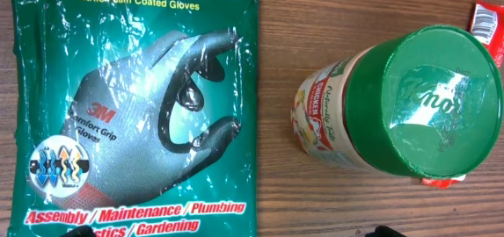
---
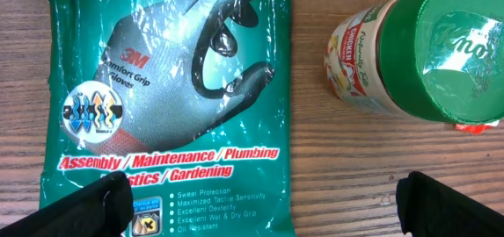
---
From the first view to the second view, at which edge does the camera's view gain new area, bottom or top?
Bottom
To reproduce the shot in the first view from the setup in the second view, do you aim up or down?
Up
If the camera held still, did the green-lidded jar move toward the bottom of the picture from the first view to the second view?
No
